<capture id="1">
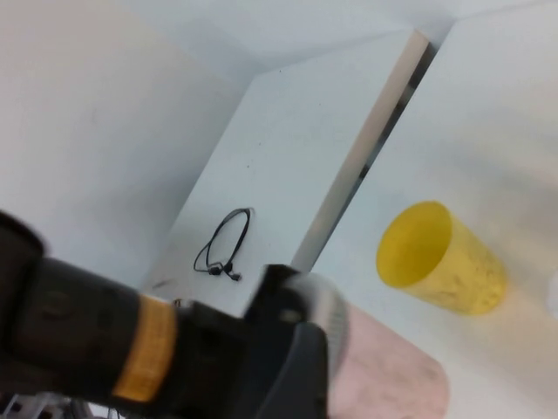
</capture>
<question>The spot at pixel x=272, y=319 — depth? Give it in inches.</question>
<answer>8.9 in</answer>
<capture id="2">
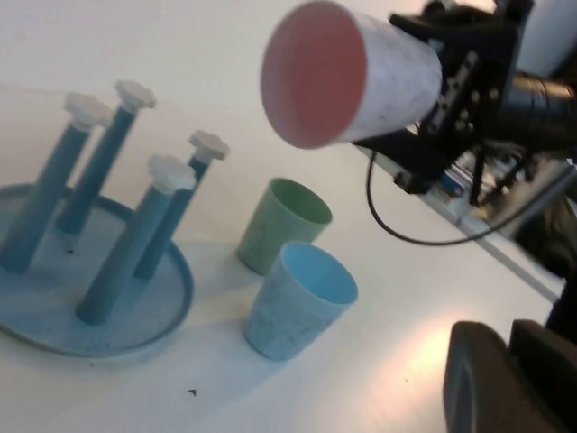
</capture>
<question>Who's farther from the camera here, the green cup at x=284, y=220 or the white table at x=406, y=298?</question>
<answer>The white table</answer>
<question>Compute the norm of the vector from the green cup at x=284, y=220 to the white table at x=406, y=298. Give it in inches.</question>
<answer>11.0 in</answer>
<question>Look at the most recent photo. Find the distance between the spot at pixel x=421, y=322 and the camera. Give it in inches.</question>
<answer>28.1 in</answer>
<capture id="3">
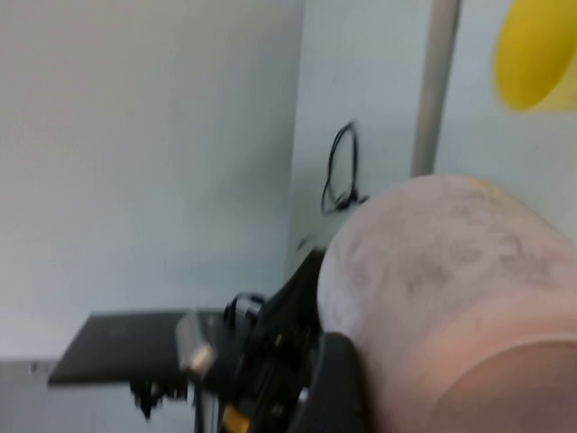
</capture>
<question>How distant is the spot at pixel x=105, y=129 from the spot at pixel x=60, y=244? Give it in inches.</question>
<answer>11.1 in</answer>
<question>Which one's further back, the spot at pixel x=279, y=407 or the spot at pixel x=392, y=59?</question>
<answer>The spot at pixel x=392, y=59</answer>
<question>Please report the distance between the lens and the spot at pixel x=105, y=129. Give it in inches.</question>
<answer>49.3 in</answer>
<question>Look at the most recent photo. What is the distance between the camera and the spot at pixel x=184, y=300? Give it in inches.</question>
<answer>54.4 in</answer>
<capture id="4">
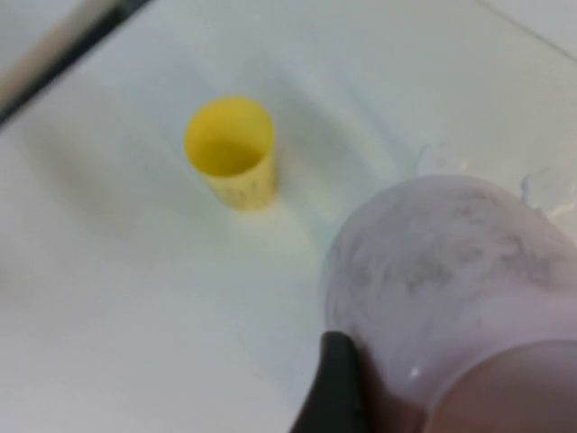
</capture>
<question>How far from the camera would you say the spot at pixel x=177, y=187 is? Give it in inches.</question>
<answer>21.5 in</answer>
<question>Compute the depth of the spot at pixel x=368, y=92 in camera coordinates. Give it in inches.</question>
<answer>22.2 in</answer>
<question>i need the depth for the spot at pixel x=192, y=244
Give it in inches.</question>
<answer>20.3 in</answer>
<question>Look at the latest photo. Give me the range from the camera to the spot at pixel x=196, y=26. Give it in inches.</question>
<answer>24.5 in</answer>
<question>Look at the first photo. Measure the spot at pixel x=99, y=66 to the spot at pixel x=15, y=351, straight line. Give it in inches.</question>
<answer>46.9 in</answer>
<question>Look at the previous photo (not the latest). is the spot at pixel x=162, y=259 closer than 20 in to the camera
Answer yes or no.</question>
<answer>No</answer>
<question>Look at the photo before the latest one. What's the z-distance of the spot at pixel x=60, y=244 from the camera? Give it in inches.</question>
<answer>49.6 in</answer>
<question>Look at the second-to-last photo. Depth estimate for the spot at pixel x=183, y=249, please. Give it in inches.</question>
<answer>53.5 in</answer>
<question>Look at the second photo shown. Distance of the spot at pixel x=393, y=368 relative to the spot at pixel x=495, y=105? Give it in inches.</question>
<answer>13.0 in</answer>
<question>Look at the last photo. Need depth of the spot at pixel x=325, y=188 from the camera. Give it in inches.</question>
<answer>20.8 in</answer>
